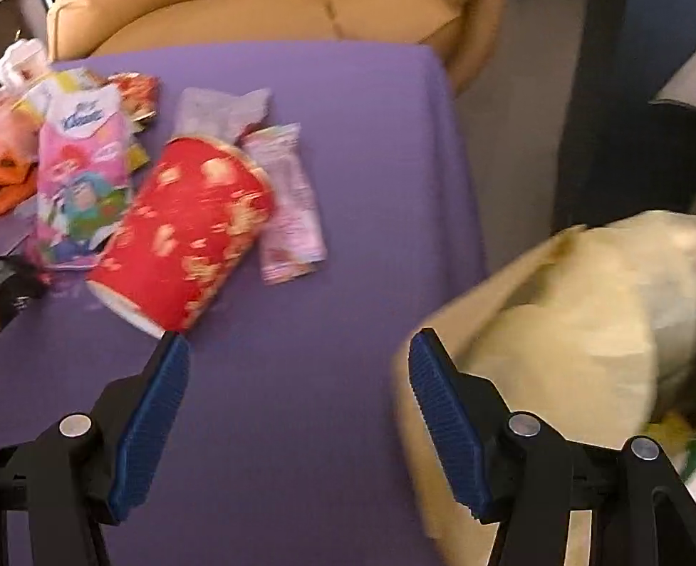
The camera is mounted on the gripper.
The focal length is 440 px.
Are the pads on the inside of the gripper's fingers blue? Yes, they are blue.
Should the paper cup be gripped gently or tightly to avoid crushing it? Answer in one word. Gently
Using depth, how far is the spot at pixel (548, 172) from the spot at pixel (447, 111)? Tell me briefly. roughly 0.834 m
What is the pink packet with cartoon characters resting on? It is resting on the table with the purple cover.
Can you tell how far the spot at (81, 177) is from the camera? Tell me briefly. 0.218 m.
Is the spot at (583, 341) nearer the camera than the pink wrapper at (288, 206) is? Yes.
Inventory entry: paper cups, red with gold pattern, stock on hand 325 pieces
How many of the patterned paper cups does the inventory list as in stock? The inventory lists 325 pieces in stock.
